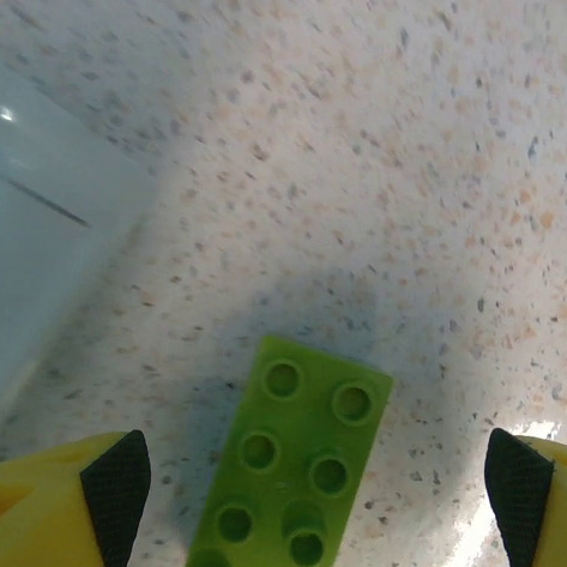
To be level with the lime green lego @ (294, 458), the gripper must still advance 0.6cm.
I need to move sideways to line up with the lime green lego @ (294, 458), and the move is 0.5cm to the left.
